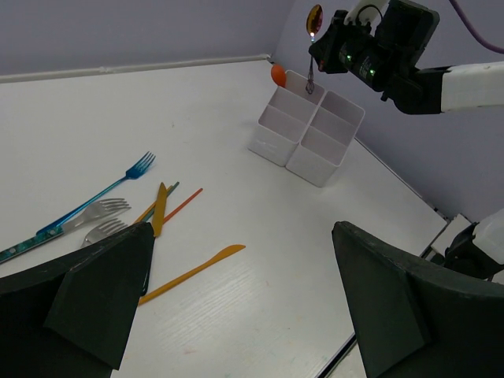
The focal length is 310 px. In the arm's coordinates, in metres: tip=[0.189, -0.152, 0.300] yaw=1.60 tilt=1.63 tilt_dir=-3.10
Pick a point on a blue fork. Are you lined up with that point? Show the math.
Blue fork: at (137, 171)
Where the gripper would land if lowered vertically: (168, 370)
Gap right in the picture ≈ -0.106 m
Gap up in the picture ≈ 0.292 m
Picture right, in the arm's axes = (cos(yaw), sin(yaw)) = (cos(1.60), sin(1.60)) = (-0.029, 1.000)
Picture up, in the arm's axes = (-sin(yaw), cos(yaw)) = (-1.000, -0.029)
Move = gap right × picture right + gap up × picture up = -0.106 × (-0.029, 1.000) + 0.292 × (-1.000, -0.029) = (-0.289, -0.114) m
New position = tip + move = (0.189, -0.152) + (-0.289, -0.114) = (-0.100, -0.266) m
Distance to move = √((-0.289)² + (-0.114)²) = 0.311 m
Lined up (within 0.02 m)? 0.311 ≥ 0.02, so no
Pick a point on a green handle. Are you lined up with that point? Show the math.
Green handle: at (42, 238)
Where the gripper would land if lowered vertically: (168, 370)
Gap right in the picture ≈ -0.187 m
Gap up in the picture ≈ 0.137 m
Picture right, in the arm's axes = (cos(yaw), sin(yaw)) = (cos(1.60), sin(1.60)) = (-0.029, 1.000)
Picture up, in the arm's axes = (-sin(yaw), cos(yaw)) = (-1.000, -0.029)
Move = gap right × picture right + gap up × picture up = -0.187 × (-0.029, 1.000) + 0.137 × (-1.000, -0.029) = (-0.132, -0.191) m
New position = tip + move = (0.189, -0.152) + (-0.132, -0.191) = (0.057, -0.343) m
Distance to move = √((-0.132)² + (-0.191)²) = 0.232 m
Lined up (within 0.02 m)? 0.232 ≥ 0.02, so no
